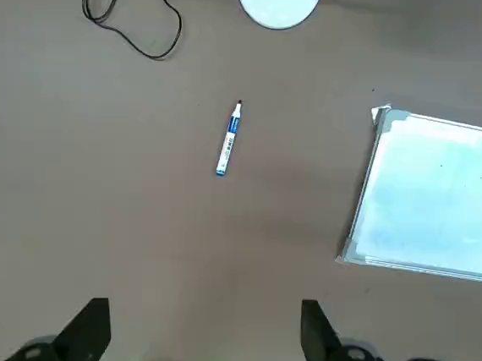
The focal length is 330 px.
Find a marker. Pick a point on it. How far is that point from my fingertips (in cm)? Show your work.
Where the fingertips would meet: at (207, 304), depth ≈ 15.6 cm
Marker: at (235, 117), depth ≈ 57.4 cm
Ahead = object depth − fingertip depth = 57.4 − 15.6 = 41.8 cm
Right of the fingertips ≈ 2.7 cm
Down from the fingertips ≈ -19.1 cm
Straight-line distance = √(ahead² + right² + down²) = √(41.8² + 2.7² + (-19.1)²) = 46.0 cm
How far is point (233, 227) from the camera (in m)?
0.628
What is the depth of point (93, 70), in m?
0.556
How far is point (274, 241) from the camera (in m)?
0.637
